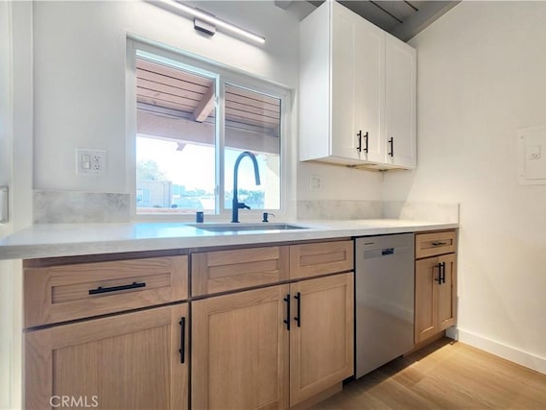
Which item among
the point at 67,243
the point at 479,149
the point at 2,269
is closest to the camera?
the point at 67,243

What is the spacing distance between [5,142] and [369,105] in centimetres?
211

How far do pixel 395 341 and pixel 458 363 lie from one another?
1.80 ft

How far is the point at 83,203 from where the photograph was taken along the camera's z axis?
1346mm

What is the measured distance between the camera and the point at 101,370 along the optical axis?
85 centimetres

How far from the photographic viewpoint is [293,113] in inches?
83.5

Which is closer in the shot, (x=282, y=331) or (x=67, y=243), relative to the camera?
(x=67, y=243)

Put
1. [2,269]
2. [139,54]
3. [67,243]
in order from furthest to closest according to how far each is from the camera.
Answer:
1. [139,54]
2. [2,269]
3. [67,243]

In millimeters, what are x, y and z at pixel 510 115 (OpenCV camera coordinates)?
(1582, -596, 1865)

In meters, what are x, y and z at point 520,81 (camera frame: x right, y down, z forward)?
(1.61, -0.81, 1.82)

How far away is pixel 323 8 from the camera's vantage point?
1884 mm

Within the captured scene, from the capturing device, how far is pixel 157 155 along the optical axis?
1.66m

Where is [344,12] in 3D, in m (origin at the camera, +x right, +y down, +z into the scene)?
(0.48, -1.30, 1.88)

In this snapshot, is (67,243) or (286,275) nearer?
(67,243)

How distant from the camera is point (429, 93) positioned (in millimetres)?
2313

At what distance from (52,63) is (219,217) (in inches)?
44.2

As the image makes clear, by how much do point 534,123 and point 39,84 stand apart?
274cm

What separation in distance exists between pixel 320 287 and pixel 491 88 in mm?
1874

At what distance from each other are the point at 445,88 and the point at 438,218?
103 centimetres

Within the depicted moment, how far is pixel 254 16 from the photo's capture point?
188cm

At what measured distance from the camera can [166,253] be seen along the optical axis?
95 cm

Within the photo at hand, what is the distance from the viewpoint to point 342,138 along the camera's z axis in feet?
6.31

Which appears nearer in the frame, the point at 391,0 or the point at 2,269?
the point at 2,269
